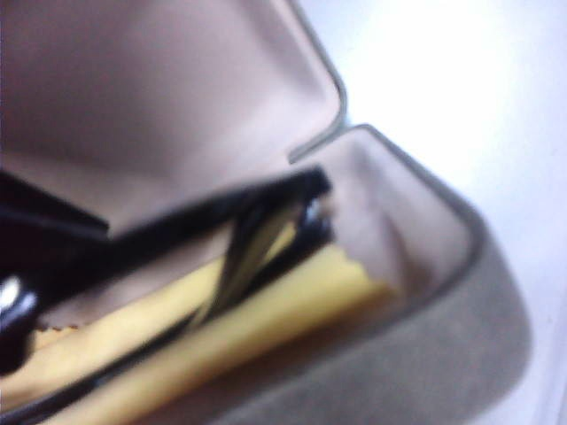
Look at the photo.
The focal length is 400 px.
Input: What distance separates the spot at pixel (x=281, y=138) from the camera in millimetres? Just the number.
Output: 99
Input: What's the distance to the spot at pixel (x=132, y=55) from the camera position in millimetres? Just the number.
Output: 108
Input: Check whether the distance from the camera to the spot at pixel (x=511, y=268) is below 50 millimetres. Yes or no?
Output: no
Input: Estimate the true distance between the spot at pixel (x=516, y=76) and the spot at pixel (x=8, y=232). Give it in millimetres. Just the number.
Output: 104
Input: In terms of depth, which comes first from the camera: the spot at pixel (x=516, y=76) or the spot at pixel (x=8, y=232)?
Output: spot at pixel (x=8, y=232)
